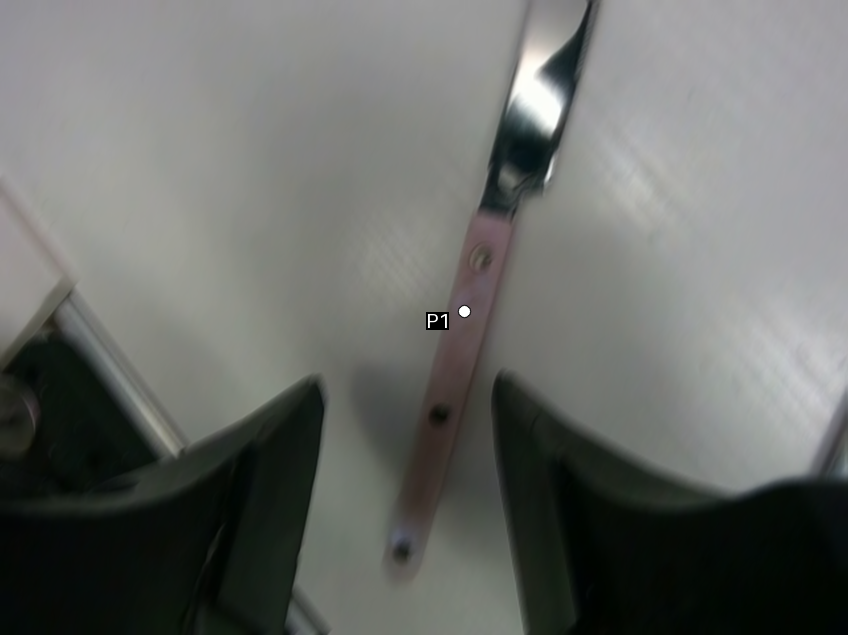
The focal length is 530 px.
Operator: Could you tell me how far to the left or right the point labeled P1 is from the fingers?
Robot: 1.6 cm to the right.
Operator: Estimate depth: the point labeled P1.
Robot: 14.7 cm.
